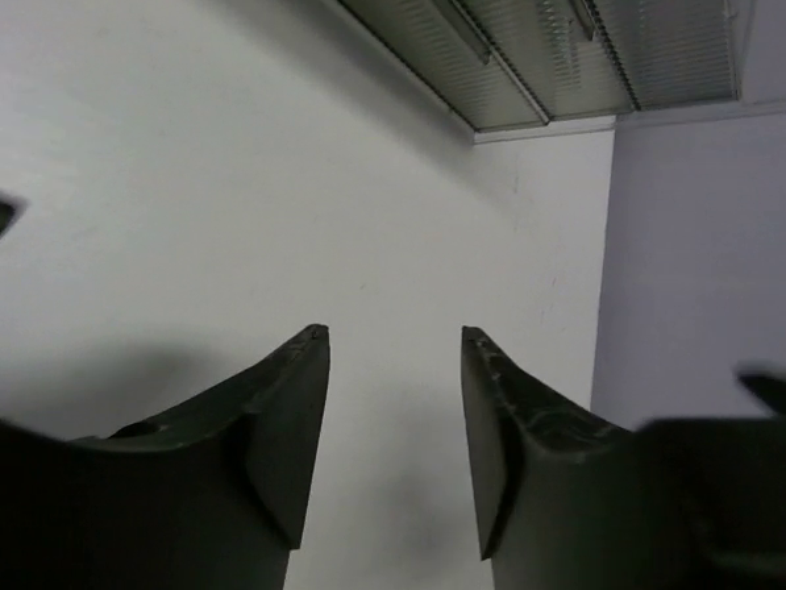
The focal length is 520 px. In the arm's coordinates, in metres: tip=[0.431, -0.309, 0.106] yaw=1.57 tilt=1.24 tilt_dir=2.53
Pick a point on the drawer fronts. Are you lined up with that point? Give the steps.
Drawer fronts: at (527, 24)
Spot straight below the gripper: (200, 322)
Offset right in the picture ≈ 0.096 m
Offset up in the picture ≈ 0.129 m
Picture right, in the arm's axes = (cos(yaw), sin(yaw)) = (cos(1.57), sin(1.57)) = (0.001, 1.000)
Picture up, in the arm's axes = (-sin(yaw), cos(yaw)) = (-1.000, 0.001)
Move = offset right * picture right + offset up * picture up = 0.096 * (0.001, 1.000) + 0.129 * (-1.000, 0.001) = (-0.129, 0.096) m
Target = tip + move = (0.431, -0.309) + (-0.129, 0.096) = (0.302, -0.213) m
Distance to move = sqrt((-0.129)^2 + 0.096^2) = 0.161 m
Lined up (within 0.02 m)? 0.161 >= 0.02, so no
